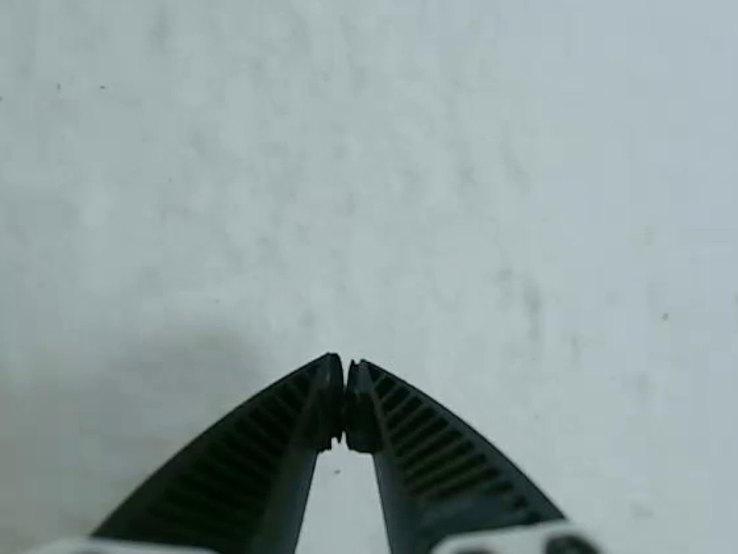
[INFO] the spot at (338, 524) depth: 6 in
[INFO] the spot at (117, 144) camera range: 7 in
[INFO] range to the spot at (369, 180): 7 in
[INFO] camera depth of the spot at (220, 141): 7 in
[INFO] the spot at (151, 263) depth from viewpoint: 6 in
[INFO] the spot at (117, 144) distance from the spot at (369, 180): 3 in
[INFO] lens-to-spot at (211, 51) distance: 7 in
